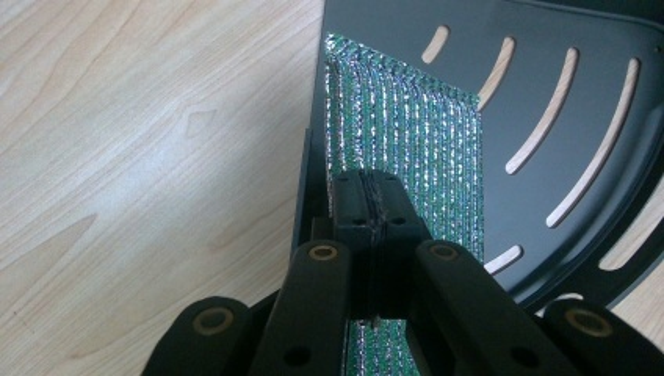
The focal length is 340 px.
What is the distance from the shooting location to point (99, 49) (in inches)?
7.13

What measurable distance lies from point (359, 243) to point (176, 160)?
0.458 feet

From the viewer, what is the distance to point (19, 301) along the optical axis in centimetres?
17.6

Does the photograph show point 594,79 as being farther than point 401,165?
Yes

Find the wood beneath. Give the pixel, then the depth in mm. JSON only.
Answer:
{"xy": [550, 113], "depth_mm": 201}

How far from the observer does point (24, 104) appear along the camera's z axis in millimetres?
177

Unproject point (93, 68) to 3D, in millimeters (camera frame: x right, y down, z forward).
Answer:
(-128, -64, 181)

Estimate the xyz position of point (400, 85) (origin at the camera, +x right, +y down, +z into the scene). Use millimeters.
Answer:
(29, -44, 145)

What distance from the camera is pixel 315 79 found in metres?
0.190

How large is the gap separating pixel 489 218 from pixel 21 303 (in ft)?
0.844

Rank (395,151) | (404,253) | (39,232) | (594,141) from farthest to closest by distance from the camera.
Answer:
(594,141) > (39,232) > (395,151) > (404,253)

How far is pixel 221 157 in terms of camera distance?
186mm

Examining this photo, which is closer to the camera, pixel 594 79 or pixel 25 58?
pixel 25 58

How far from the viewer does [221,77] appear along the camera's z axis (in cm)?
18.6

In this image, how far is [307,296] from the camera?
60 mm

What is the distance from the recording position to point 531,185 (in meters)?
0.199

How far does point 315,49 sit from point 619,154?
0.629ft

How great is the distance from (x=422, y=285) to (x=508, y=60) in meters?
0.182
